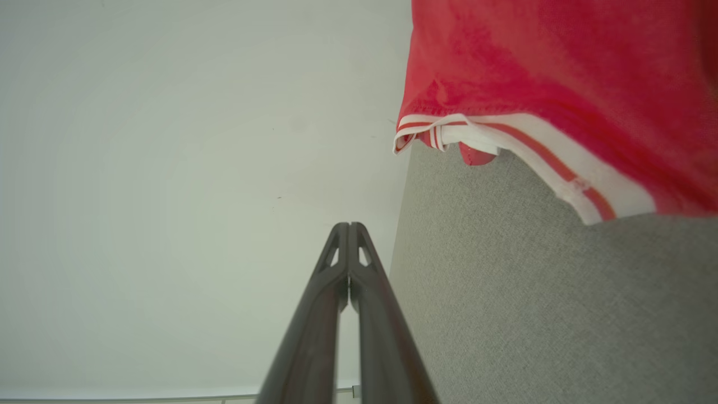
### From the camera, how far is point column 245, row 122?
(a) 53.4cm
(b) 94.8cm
(a) 53.4cm

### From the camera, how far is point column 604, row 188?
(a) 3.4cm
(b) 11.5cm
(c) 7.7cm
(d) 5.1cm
(c) 7.7cm

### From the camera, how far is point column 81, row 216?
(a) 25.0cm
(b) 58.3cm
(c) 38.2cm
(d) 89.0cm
(b) 58.3cm

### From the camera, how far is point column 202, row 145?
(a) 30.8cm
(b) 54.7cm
(b) 54.7cm

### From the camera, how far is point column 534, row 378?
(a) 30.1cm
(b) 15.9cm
(b) 15.9cm

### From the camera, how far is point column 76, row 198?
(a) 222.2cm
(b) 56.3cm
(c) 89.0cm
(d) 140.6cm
(b) 56.3cm

